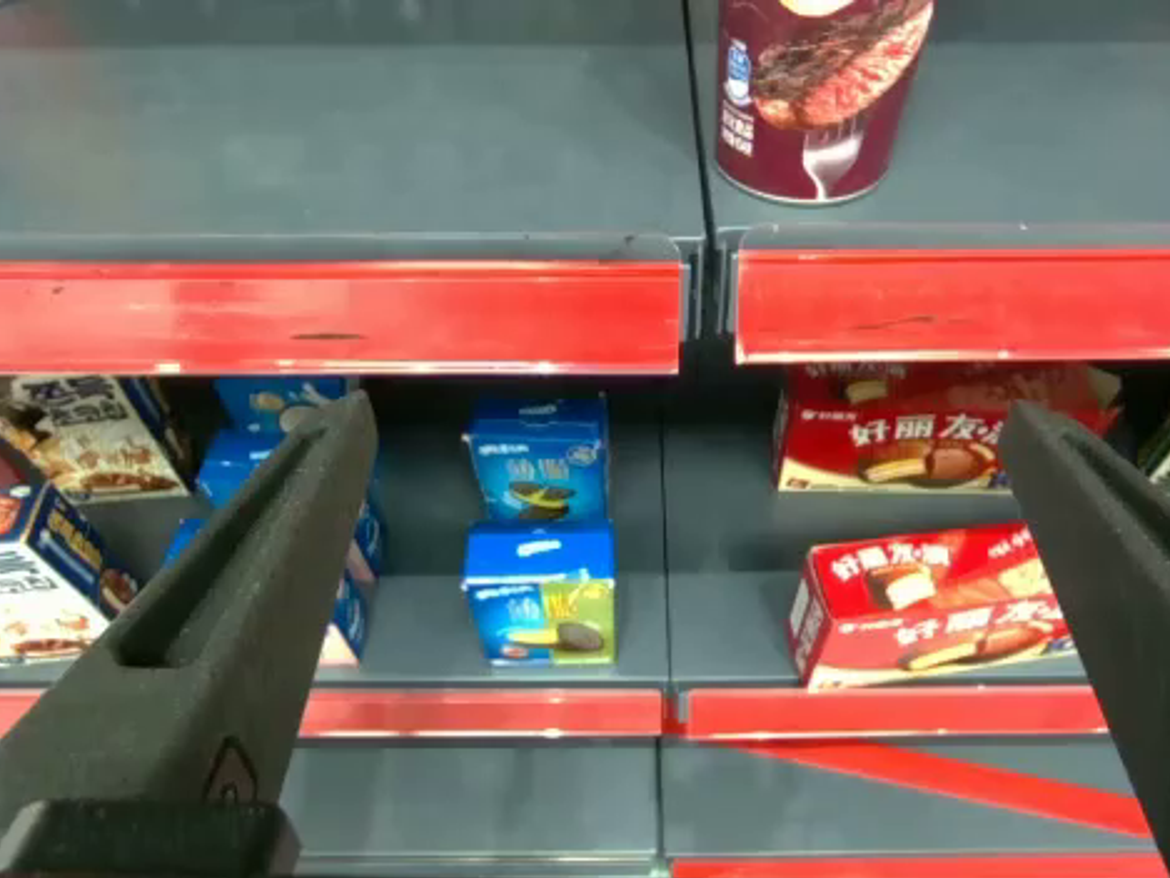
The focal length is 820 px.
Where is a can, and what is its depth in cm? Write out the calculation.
Pixel: (819, 58)
Edge pixels: (719, 102), (904, 102)
Apparent size = 904 - 719 = 185 px
Real size: about 6.2 cm
Distance from the camera = focal length * real size / apparent size = 820 * 6.2 / 185 = 27.5 cm
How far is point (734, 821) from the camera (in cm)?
83.9
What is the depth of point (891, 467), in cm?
66.1
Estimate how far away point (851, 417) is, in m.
0.623
